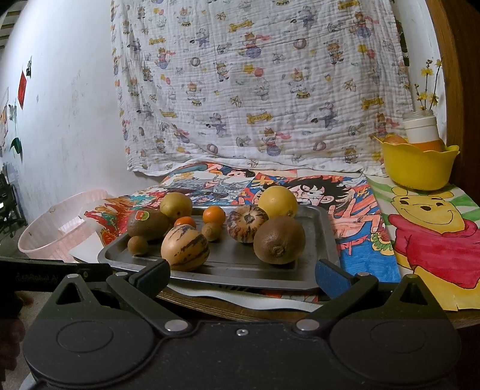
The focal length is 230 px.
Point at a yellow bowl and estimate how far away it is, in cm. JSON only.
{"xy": [412, 168], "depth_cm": 35.2}
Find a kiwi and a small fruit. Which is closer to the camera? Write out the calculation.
Kiwi: at (279, 241), depth: about 21.9 cm
Small fruit: at (277, 201), depth: about 31.7 cm
Depths: 21.9 < 31.7
Closer to the camera: kiwi
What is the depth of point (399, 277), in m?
0.155
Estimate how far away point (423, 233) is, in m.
0.221
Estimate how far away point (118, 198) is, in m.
0.453
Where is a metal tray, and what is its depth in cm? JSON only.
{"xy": [232, 263], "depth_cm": 25.9}
